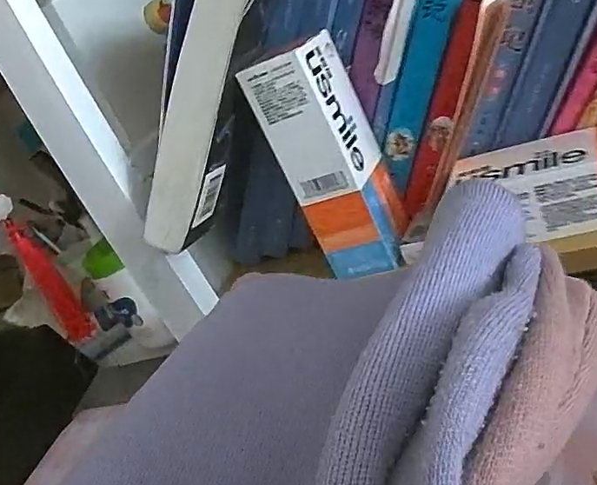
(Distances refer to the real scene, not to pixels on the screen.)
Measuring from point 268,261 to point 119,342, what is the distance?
0.652 feet

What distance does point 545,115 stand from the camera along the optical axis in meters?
0.355

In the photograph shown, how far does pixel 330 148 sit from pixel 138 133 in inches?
5.93

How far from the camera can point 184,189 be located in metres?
0.361

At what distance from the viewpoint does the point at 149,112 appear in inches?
18.34

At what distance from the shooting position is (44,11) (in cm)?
38.2

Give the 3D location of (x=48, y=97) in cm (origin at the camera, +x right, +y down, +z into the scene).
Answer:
(-15.1, -9.2, 36.8)

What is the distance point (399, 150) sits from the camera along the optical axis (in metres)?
0.402

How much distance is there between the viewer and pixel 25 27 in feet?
1.148

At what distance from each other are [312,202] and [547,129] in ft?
0.472

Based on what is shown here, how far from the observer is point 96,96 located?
1.322ft

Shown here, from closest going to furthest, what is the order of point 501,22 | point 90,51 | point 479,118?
point 501,22, point 479,118, point 90,51

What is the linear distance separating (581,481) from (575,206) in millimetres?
147

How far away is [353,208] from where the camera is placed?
37.3 centimetres

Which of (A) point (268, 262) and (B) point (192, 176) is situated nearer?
(B) point (192, 176)

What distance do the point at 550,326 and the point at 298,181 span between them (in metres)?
0.258

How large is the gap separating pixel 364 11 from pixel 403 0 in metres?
0.026

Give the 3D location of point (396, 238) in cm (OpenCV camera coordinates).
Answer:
(5.9, -0.3, 39.2)

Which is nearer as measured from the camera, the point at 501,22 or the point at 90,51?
the point at 501,22

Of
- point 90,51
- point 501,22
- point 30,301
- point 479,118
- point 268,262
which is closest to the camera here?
point 501,22

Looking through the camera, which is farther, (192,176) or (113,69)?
(113,69)

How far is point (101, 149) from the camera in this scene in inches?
14.95

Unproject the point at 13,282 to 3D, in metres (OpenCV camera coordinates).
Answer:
(-0.293, 0.029, 0.624)
